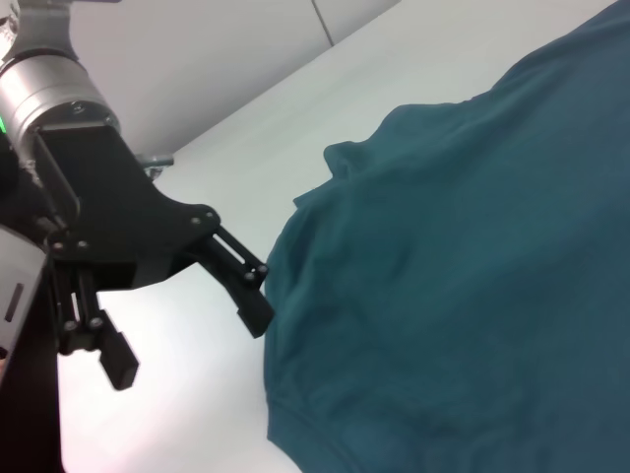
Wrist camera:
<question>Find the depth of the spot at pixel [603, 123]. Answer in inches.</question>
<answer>About 17.2 inches.</answer>
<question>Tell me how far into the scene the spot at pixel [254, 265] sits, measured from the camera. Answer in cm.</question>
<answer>About 29.7 centimetres.</answer>
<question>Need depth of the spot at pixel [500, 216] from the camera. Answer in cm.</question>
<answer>About 41.7 centimetres.</answer>
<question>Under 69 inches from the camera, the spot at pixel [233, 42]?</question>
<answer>Yes.</answer>
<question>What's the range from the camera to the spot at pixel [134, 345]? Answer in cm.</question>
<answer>About 50.5 centimetres.</answer>
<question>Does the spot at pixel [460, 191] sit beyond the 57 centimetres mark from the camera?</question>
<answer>No.</answer>
